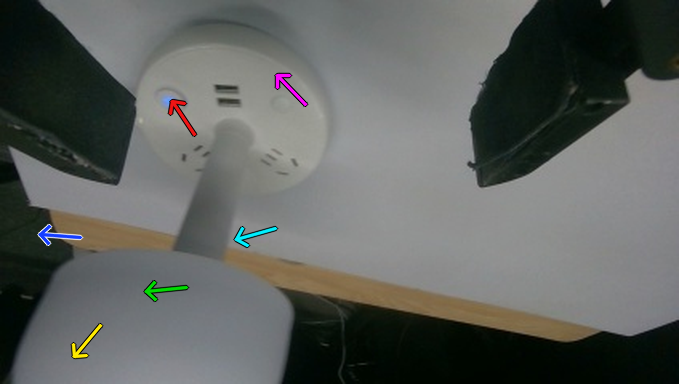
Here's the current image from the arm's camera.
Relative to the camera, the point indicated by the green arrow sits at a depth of 10.6 cm.
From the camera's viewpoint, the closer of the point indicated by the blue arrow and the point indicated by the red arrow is the point indicated by the red arrow.
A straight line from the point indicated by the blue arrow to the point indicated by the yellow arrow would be 171.6 cm long.
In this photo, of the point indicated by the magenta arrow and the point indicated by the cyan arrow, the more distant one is the point indicated by the cyan arrow.
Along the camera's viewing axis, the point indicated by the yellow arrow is 9.9 cm out.
